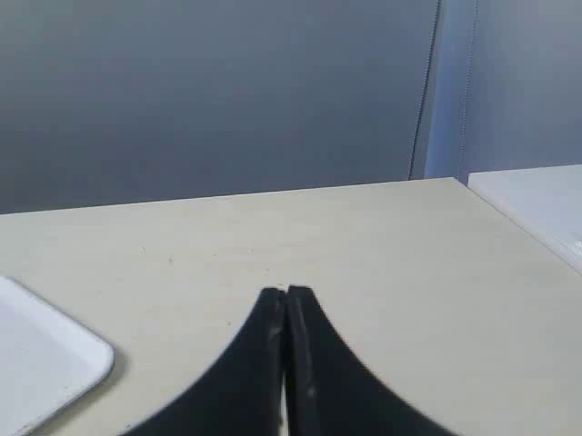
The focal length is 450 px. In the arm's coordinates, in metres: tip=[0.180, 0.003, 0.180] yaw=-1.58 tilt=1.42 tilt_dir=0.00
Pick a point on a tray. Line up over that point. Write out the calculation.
Tray: pixel (45, 362)
Going straight down, the gripper lands: below the image
Error right in the image ≈ -0.220 m
Error up in the image ≈ 0.187 m
Image right, in the arm's axes = (cos(yaw), sin(yaw)) = (cos(-1.58), sin(-1.58)) = (-0.009, -1.000)
Image up, in the arm's axes = (-sin(yaw), cos(yaw)) = (1.000, -0.009)
Move = error right × image right + error up × image up = -0.220 × (-0.009, -1.000) + 0.187 × (1.000, -0.009) = (0.189, 0.218) m
New position = tip + move = (0.180, 0.003) + (0.189, 0.218) = (0.369, 0.221) m
Length of the move = √(0.189² + 0.218²) = 0.289 m
Lined up already (within 0.02 m)? 0.289 ≥ 0.02, so no
